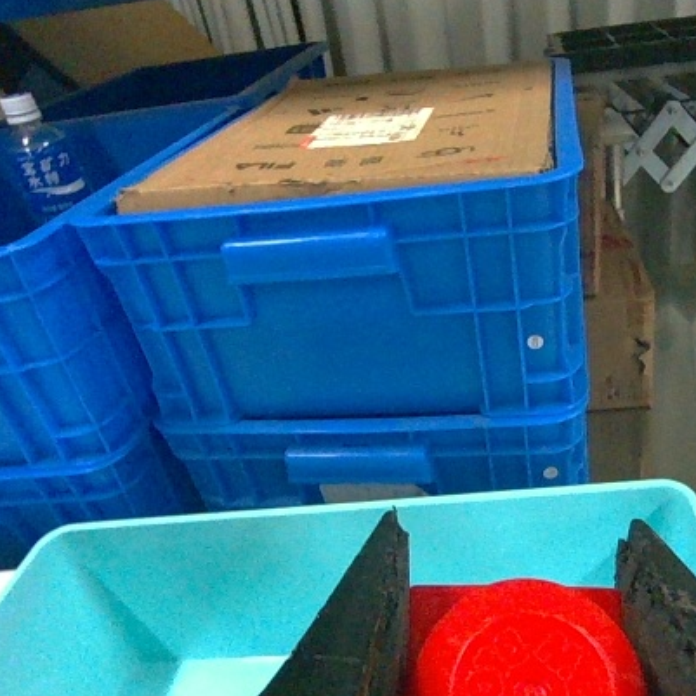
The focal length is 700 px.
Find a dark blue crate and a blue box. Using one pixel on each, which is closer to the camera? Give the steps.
Dark blue crate: pixel (269, 460), depth ~ 51.0 cm
Blue box: pixel (405, 302), depth ~ 43.2 cm
Compare the depths: 43.2 < 51.0
Closer to the camera: blue box
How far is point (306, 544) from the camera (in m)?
0.343
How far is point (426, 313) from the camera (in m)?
0.431
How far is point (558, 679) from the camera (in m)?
0.075
